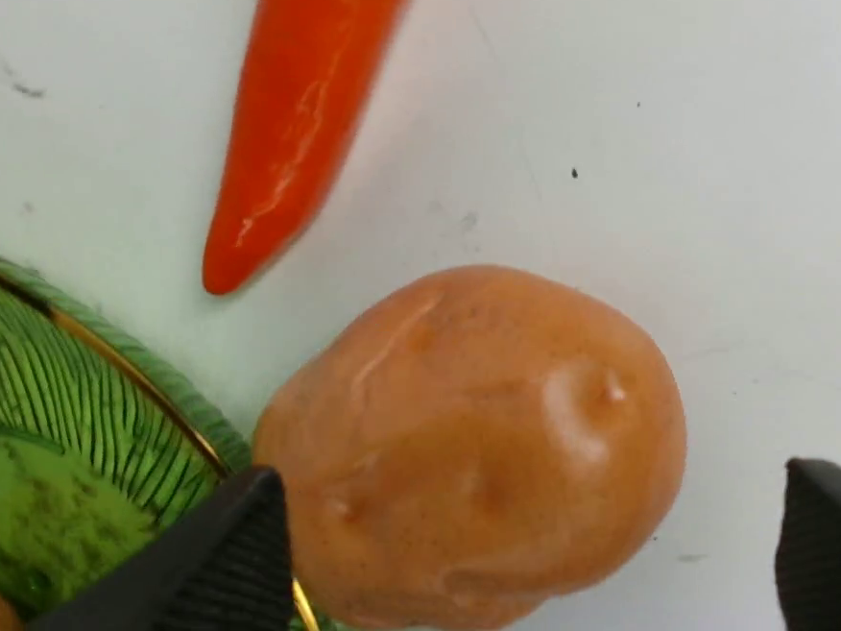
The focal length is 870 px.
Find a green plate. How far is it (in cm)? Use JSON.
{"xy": [12, 391], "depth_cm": 24.3}
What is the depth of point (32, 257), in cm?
23.2
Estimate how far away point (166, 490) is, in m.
0.238
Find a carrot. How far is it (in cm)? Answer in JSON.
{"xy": [290, 113], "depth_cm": 17.8}
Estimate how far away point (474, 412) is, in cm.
14.3
